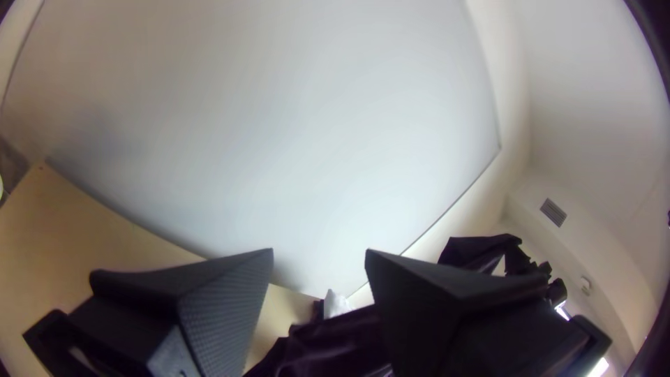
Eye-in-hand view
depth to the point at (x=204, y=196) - 65.6 centimeters
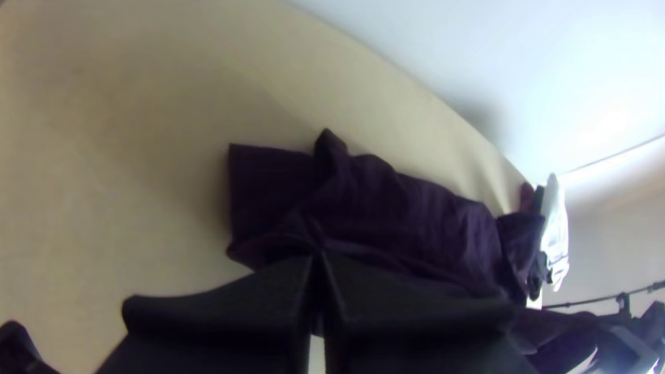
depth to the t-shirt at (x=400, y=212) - 26.8 centimeters
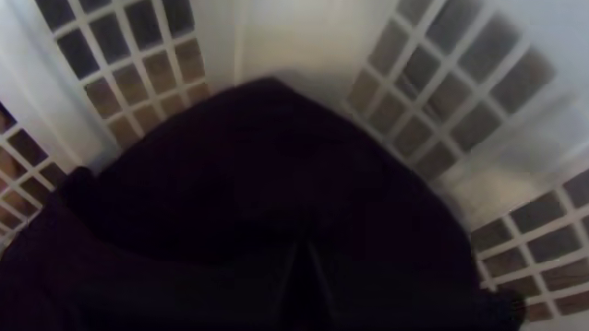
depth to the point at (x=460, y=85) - 14.5 centimeters
